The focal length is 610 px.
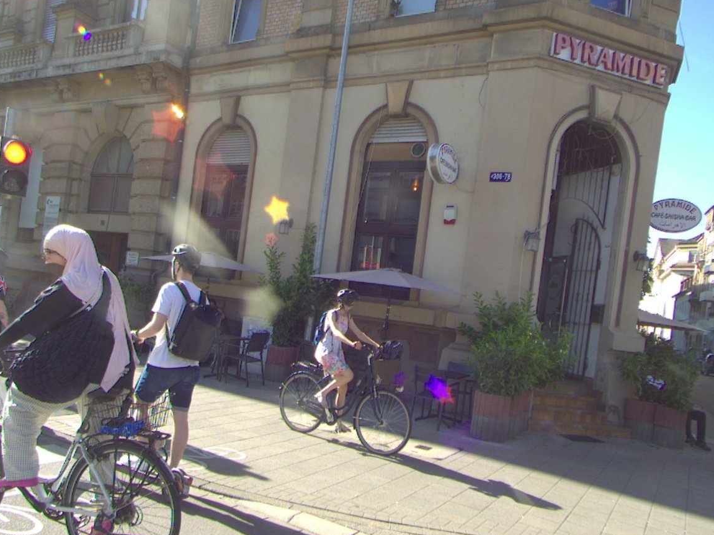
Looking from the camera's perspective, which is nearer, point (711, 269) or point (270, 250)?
point (270, 250)

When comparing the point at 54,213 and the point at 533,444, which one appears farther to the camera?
the point at 54,213

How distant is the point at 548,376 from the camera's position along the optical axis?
9244 millimetres

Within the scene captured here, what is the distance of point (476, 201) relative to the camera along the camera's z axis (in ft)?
33.8

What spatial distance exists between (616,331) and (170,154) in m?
10.0

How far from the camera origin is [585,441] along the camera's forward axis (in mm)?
9138

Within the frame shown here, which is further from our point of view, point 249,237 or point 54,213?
point 54,213

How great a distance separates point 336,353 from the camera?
7303mm

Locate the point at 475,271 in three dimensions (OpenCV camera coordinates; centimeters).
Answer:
(194, 7, 1017)

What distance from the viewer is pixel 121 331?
322cm

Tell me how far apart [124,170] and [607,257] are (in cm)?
1141

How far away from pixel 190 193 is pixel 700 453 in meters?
11.0

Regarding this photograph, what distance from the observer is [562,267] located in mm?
11952

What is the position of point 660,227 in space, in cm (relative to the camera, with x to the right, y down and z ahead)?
(575, -70, 1194)

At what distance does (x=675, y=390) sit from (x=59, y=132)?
15331mm

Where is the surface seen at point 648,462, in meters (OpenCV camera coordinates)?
(3.99, 2.58, 8.39)

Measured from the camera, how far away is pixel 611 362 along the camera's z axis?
10.5 metres

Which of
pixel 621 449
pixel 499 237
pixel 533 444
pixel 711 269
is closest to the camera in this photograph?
pixel 533 444

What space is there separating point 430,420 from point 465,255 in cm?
284

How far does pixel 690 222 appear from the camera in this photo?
11.8 meters

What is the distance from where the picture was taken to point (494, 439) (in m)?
8.08

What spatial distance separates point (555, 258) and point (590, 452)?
458 centimetres

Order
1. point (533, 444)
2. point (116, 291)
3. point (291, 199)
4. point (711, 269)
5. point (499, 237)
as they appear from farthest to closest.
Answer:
point (711, 269)
point (291, 199)
point (499, 237)
point (533, 444)
point (116, 291)
